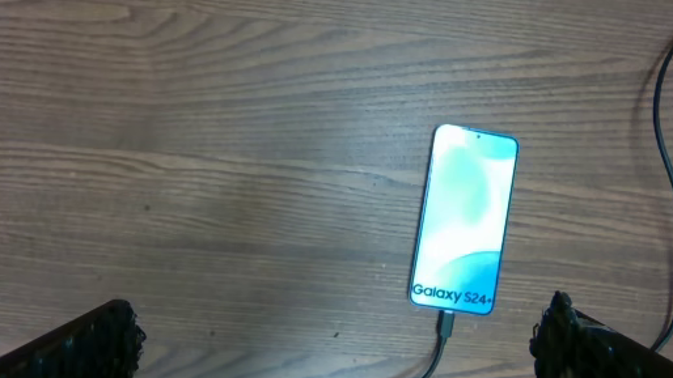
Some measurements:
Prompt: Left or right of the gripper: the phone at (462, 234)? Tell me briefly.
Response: In the photo, the phone at (462, 234) is found to the right of the gripper.

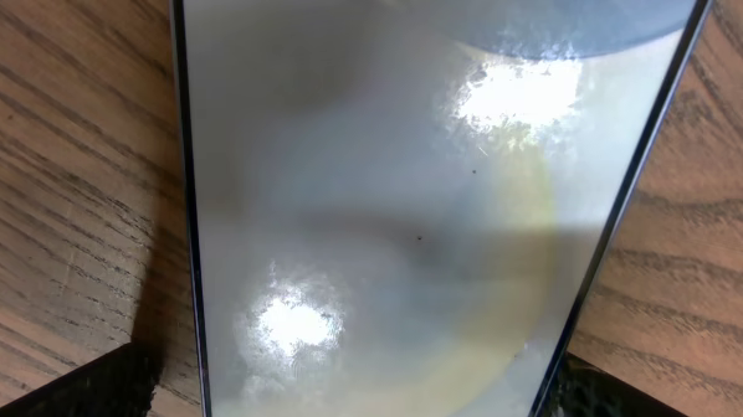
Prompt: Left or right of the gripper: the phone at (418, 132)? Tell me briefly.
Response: In the photo, the phone at (418, 132) is found to the right of the gripper.

